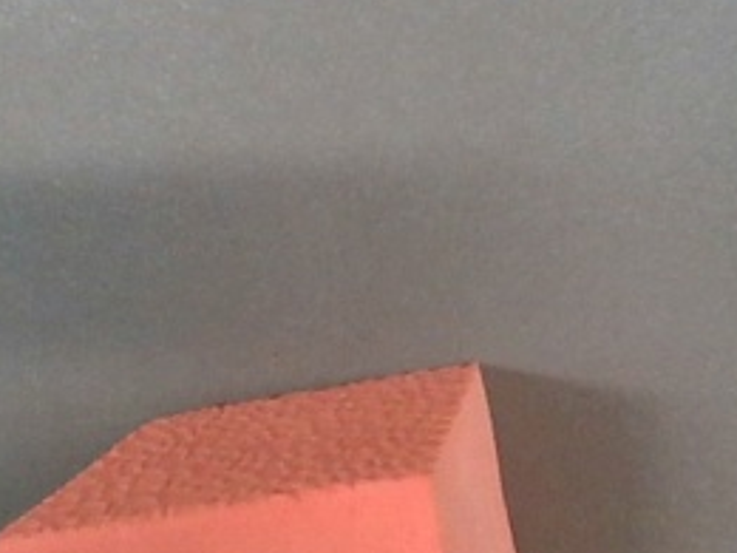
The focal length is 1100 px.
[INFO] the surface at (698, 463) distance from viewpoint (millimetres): 173
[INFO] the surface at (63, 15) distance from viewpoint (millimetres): 179
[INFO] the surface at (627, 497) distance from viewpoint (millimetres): 173
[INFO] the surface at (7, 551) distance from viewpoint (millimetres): 133
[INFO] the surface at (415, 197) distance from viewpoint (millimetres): 173
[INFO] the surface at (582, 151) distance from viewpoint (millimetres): 168
